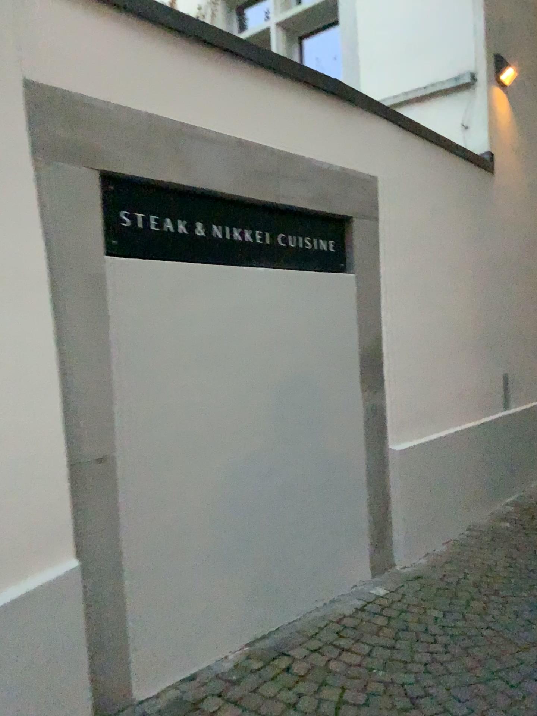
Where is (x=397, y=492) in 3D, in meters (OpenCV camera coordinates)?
(0.73, 0.79, 3.32)

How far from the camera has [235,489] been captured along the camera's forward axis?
8.08ft

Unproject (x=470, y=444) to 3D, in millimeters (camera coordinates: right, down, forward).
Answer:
(1424, 665, 4172)

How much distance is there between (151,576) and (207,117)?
178 centimetres

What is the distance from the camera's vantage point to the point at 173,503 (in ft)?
7.32

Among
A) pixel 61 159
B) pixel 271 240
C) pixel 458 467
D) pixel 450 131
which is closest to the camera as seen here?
pixel 61 159

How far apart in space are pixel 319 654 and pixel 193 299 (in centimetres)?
148

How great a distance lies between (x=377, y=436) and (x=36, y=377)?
198 centimetres

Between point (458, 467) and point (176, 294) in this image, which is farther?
point (458, 467)

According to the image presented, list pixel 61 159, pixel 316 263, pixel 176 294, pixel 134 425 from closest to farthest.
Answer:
pixel 61 159 < pixel 134 425 < pixel 176 294 < pixel 316 263

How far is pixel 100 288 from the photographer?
2.03m

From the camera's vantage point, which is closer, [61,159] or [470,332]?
[61,159]

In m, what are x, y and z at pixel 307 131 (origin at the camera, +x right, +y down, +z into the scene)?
(0.19, -1.05, 2.85)

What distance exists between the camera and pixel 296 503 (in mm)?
2742

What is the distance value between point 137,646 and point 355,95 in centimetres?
277

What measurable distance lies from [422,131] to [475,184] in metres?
0.93

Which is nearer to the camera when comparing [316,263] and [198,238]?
[198,238]

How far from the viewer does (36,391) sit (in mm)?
1743

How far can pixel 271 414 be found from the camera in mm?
2629

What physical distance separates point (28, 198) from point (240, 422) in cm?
121

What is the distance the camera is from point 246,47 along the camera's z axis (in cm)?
253

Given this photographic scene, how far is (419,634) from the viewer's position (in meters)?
2.49

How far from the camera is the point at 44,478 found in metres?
1.74
